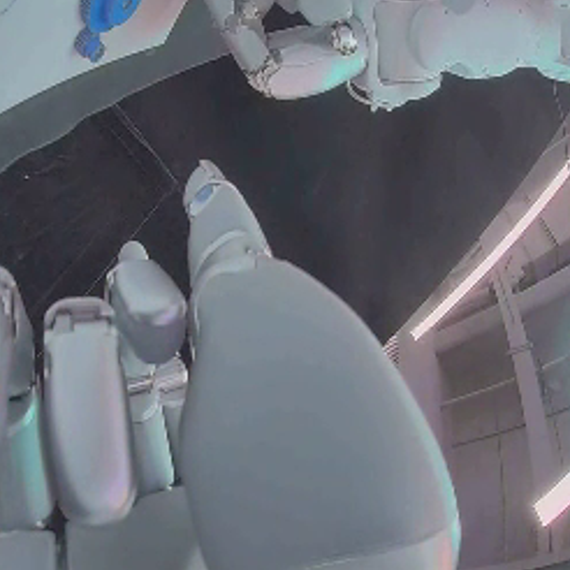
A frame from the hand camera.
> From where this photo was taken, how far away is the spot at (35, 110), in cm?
20.6 centimetres.
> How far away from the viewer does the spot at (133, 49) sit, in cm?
29.3 centimetres.
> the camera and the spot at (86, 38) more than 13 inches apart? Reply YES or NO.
NO.
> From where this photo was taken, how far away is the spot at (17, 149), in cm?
21.6 centimetres.
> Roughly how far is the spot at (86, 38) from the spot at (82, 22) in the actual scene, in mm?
12 millimetres.
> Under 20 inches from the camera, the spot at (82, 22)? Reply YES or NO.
YES.
